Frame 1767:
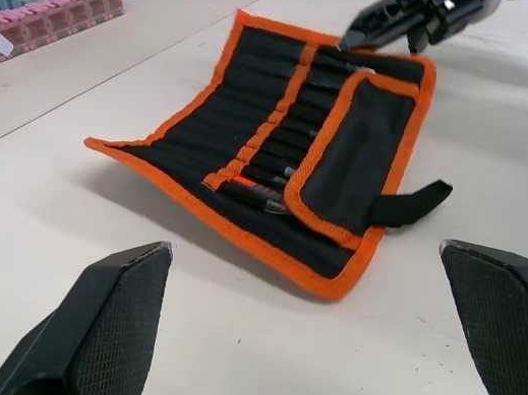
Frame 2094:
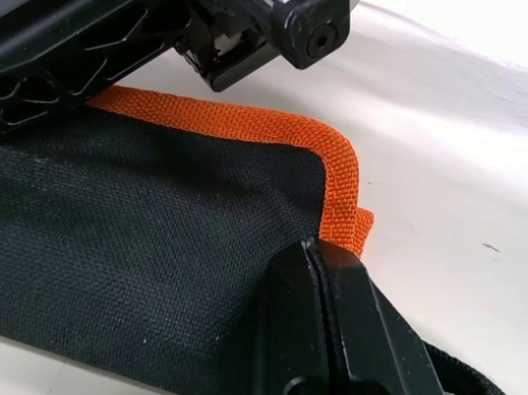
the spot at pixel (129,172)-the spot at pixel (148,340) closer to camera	the spot at pixel (148,340)
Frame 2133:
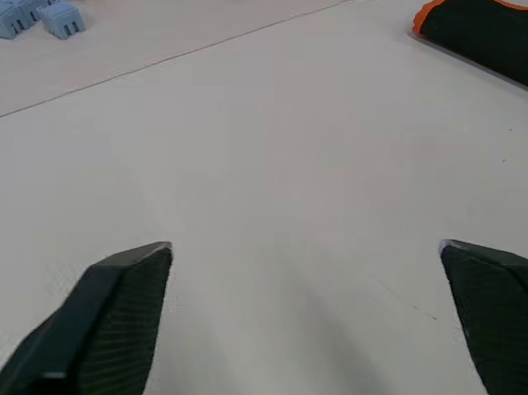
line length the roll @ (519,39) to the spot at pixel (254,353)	28 cm
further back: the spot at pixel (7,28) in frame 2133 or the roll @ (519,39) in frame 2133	the spot at pixel (7,28) in frame 2133
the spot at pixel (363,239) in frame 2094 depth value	10 cm
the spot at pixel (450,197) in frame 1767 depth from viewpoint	23 cm
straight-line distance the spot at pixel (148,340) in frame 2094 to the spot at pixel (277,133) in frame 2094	6 cm
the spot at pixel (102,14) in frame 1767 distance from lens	44 cm
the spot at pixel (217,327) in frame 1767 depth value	17 cm
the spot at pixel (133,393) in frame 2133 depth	7 cm
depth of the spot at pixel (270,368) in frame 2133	15 cm
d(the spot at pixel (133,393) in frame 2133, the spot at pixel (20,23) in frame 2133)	42 cm
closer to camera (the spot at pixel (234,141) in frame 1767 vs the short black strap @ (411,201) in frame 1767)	the short black strap @ (411,201) in frame 1767
